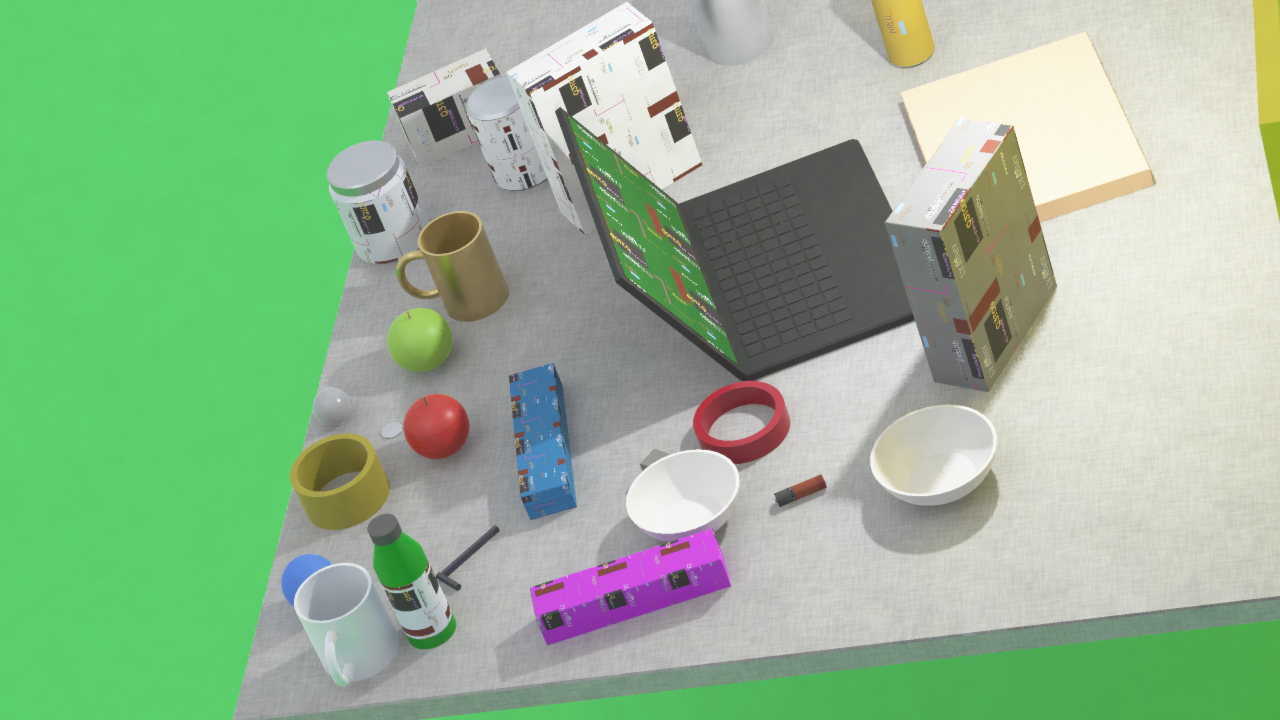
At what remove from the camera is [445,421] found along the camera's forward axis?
3389 millimetres

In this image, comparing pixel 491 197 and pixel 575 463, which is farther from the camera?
pixel 491 197

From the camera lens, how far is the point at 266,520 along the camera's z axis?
4.596 m

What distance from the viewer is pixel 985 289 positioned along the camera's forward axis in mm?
3228

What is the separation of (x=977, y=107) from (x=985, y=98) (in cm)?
1.6

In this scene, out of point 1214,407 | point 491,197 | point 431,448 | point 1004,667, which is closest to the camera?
point 1214,407

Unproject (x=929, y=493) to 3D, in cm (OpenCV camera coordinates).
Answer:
(27.0, 12.5, 312.7)

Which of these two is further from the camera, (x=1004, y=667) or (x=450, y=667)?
(x=1004, y=667)

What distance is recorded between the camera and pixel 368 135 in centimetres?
521.1

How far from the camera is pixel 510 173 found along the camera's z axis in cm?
371.0

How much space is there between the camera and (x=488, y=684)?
3.166 metres

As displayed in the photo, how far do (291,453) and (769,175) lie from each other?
4.250 ft

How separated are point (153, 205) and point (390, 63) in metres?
0.443

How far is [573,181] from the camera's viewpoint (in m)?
3.593

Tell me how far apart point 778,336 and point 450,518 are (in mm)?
380

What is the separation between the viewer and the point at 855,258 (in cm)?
345.8

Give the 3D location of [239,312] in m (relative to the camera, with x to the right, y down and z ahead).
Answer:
(-0.594, -0.070, 4.966)
